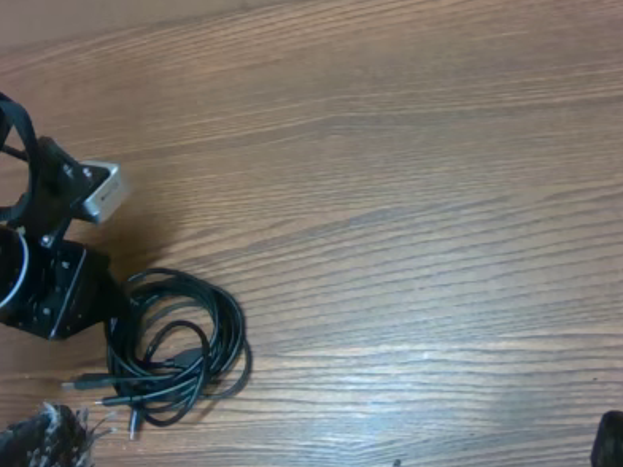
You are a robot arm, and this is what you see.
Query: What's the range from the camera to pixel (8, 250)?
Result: Its depth is about 33.0 cm.
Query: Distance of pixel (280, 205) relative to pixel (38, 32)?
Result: Just about 36.9 cm.
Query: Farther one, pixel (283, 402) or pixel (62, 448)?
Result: Pixel (283, 402).
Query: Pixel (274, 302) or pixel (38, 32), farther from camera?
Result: Pixel (38, 32) is the farther one.
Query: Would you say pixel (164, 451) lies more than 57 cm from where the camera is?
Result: No.
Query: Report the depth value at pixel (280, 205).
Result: Around 48.1 cm.
